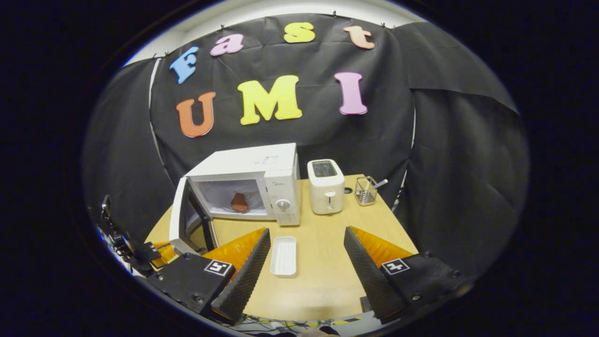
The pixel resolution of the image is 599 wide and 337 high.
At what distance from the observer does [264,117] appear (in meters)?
0.816

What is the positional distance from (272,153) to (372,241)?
51.2 cm

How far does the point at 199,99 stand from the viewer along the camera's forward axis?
26.30 inches

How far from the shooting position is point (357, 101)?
0.754 metres

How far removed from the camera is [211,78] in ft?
2.016

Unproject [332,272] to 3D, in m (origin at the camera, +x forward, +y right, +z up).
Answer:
(0.323, 0.085, -0.319)

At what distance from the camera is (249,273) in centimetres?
7.4

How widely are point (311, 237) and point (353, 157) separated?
0.643m

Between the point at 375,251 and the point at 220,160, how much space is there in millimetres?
617

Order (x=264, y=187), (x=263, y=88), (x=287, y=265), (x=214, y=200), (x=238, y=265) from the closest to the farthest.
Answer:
(x=238, y=265) → (x=287, y=265) → (x=264, y=187) → (x=214, y=200) → (x=263, y=88)

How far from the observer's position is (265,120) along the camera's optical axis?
0.826m

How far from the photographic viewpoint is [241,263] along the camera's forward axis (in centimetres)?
7.8

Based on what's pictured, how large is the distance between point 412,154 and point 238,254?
1104 millimetres

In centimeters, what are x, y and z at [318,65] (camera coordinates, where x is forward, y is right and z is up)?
(67.8, 10.4, 72.5)

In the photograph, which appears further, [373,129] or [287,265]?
[373,129]

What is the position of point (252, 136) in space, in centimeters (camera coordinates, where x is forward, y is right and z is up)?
(84.4, -29.9, 24.1)

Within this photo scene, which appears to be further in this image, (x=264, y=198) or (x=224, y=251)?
(x=264, y=198)

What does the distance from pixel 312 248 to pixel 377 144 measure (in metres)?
0.797

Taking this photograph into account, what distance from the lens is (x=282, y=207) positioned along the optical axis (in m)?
0.450

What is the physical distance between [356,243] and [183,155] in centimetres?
115.5

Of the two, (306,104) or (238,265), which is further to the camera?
(306,104)

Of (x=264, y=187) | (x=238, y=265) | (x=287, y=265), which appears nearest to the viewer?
(x=238, y=265)

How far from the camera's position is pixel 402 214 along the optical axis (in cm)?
104.4
